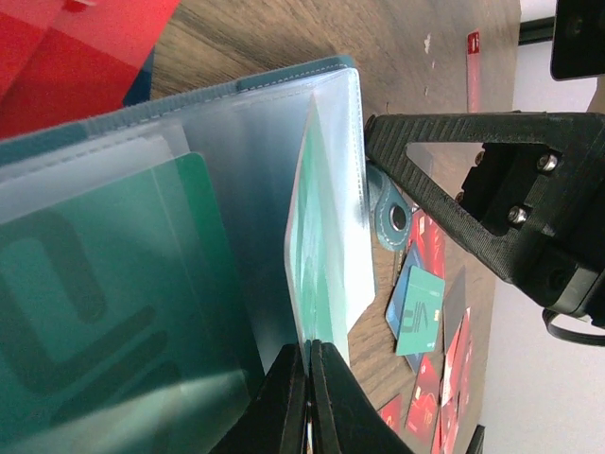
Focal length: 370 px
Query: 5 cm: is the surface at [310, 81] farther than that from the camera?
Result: Yes
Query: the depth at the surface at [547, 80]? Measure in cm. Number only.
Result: 66.1
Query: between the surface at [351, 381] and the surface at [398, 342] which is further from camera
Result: surface at [398, 342]
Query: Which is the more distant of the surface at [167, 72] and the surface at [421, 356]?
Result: surface at [421, 356]
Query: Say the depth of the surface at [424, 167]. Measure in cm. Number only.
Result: 23.8
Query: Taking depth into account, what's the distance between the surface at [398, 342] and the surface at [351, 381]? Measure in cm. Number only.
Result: 15.5
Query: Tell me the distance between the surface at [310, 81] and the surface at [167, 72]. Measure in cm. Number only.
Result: 4.5
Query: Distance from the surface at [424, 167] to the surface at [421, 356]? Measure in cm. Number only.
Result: 13.4
